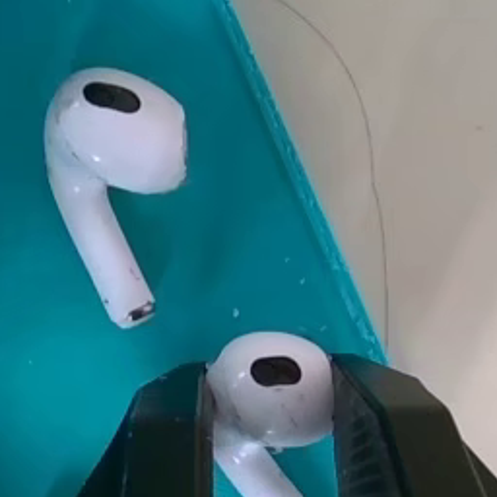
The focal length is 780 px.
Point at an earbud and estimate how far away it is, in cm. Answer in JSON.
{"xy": [117, 136], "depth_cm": 10.2}
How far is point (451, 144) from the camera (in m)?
0.13
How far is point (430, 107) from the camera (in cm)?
12.6
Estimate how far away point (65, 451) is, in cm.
12.8
